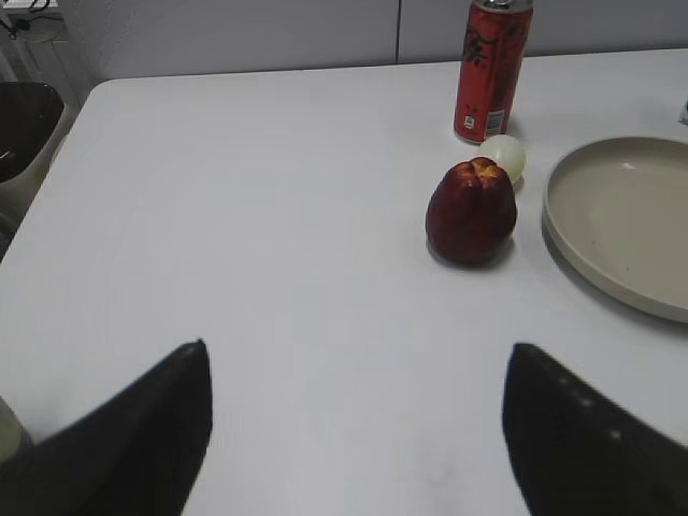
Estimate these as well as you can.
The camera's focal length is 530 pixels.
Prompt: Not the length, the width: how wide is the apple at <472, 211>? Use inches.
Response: 2.8 in

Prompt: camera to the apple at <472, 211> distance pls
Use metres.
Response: 0.418 m

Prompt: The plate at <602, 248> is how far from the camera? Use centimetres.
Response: 45.8 cm

